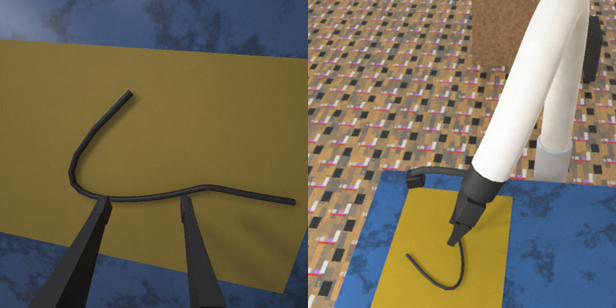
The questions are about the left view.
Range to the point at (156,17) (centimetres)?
I'd estimate 13.6cm.
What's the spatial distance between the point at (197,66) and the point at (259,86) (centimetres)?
Best guess: 5.8cm.
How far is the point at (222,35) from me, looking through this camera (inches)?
Its depth is about 5.0in.
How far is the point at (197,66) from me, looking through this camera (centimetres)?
Roughly 13.5cm from the viewpoint.
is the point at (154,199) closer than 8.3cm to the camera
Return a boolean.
False
